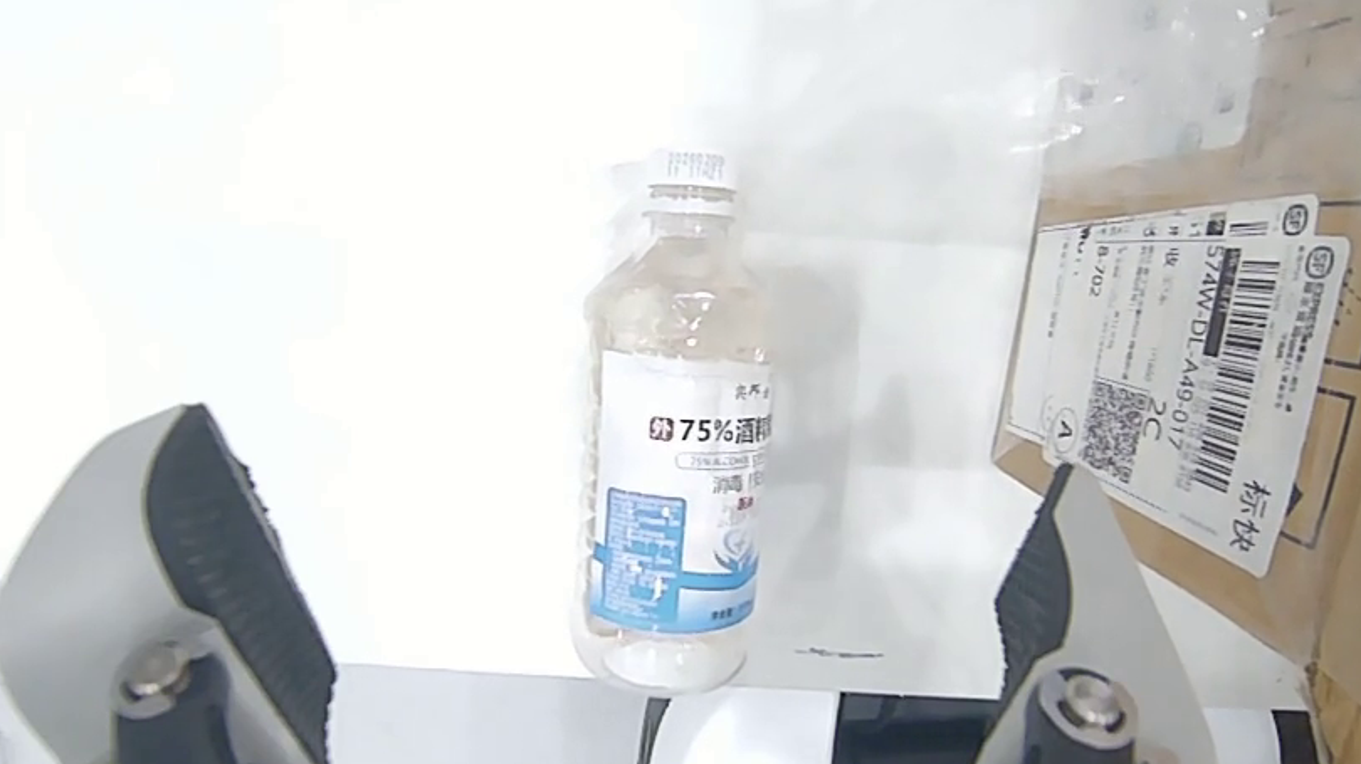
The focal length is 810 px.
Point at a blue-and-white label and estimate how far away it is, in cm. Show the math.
Location: (681, 435)
Endpoints: (671, 632), (689, 361)
Apparent size = sqrt((689 - 671)^2 + (632 - 361)^2) = 272 px
True size ≈ 8.9 cm
Distance = focal length * true size / apparent size = 810 * 8.9 / 272 = 26.5 cm
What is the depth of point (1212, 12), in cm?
20.7
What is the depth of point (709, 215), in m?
0.254
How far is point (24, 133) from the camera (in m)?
0.284
